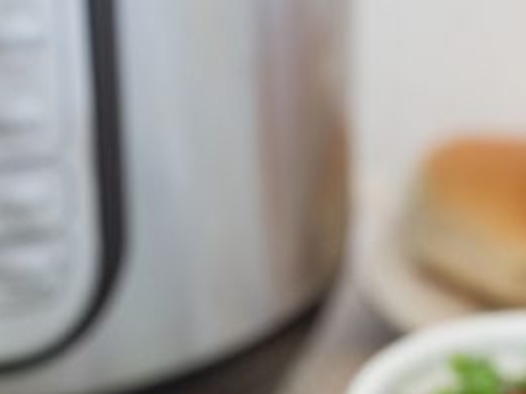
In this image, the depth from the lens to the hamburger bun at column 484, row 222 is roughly 739 mm.
